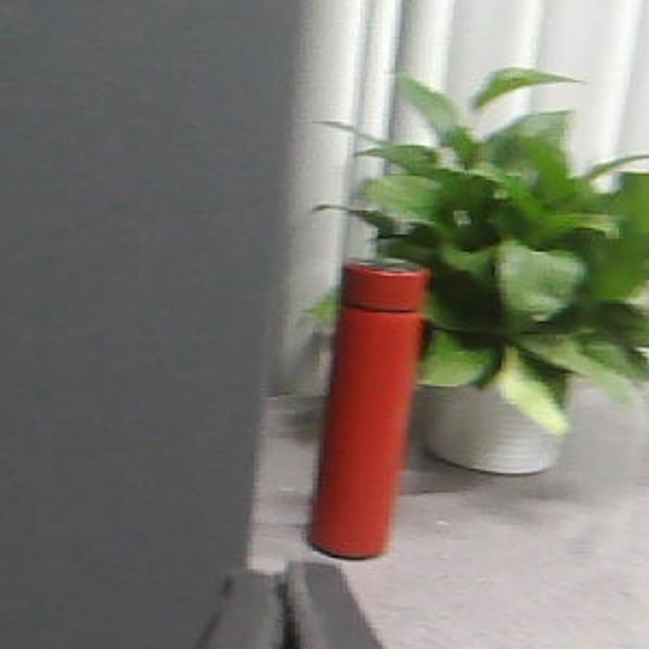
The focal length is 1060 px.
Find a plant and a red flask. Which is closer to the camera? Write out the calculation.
Plant: pixel (517, 270), depth ~ 86.8 cm
Red flask: pixel (367, 411), depth ~ 77.5 cm
Compare the depths: 77.5 < 86.8
Closer: red flask
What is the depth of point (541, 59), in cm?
117.9
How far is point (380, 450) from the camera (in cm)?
78.5
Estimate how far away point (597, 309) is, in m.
0.94
